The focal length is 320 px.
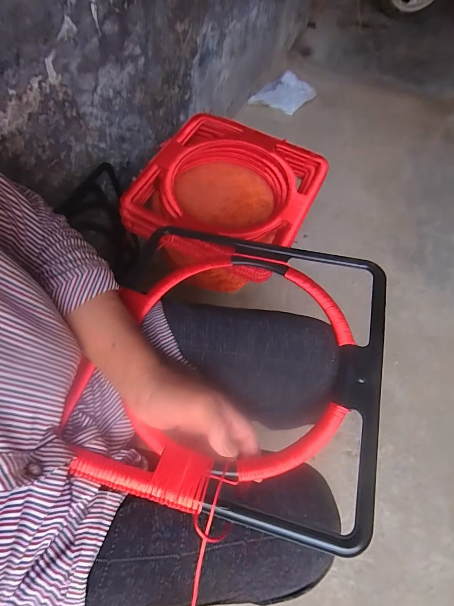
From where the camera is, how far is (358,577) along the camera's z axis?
24.92 inches

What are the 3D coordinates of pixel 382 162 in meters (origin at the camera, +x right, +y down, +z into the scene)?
(0.596, -0.540, 1.232)

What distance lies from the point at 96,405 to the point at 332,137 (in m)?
1.31

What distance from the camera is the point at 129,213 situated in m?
0.61

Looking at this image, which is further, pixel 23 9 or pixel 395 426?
pixel 395 426

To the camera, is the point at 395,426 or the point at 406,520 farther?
the point at 395,426

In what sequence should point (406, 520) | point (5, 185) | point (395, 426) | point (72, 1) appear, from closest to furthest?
1. point (5, 185)
2. point (72, 1)
3. point (406, 520)
4. point (395, 426)

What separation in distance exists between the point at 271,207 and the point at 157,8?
0.47 metres

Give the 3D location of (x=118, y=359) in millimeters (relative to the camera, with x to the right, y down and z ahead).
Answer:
(-107, 56, 318)

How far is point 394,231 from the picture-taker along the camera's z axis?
101.7 centimetres

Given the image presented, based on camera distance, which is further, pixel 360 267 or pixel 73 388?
pixel 360 267

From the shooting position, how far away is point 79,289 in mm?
336

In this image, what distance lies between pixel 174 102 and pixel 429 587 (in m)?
1.22

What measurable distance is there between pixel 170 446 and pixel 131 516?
84 millimetres

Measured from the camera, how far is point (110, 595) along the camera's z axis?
11.78 inches

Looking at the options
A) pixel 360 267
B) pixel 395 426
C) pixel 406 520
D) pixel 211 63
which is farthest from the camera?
pixel 211 63

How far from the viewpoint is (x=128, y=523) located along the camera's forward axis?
321mm

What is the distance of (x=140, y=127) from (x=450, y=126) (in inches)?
49.53

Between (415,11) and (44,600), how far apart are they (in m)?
2.76

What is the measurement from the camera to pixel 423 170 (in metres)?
1.20

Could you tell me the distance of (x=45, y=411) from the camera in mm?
331

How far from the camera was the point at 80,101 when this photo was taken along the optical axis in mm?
572

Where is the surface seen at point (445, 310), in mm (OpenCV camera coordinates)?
(621, 21, 916)
